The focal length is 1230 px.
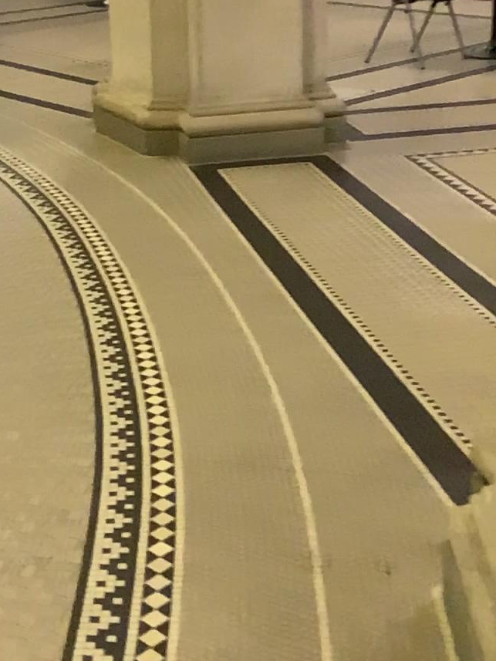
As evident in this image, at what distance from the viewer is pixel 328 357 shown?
12.2 feet

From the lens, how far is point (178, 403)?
3.43 m

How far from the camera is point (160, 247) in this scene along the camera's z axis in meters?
4.61

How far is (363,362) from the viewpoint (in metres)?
3.66

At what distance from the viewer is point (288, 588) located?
8.67 feet

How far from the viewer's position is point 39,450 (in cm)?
319
